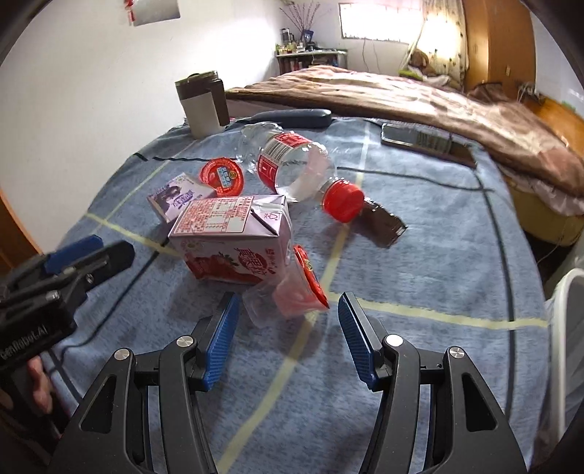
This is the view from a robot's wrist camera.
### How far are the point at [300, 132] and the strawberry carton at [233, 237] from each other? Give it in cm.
27.5 centimeters

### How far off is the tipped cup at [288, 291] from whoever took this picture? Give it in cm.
12.0 centimeters

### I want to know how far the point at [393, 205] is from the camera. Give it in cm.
19.0 centimeters

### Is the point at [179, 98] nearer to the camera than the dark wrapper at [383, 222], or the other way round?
the dark wrapper at [383, 222]

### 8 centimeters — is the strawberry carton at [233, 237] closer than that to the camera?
no

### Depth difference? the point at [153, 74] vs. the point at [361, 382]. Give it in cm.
81.4 centimeters

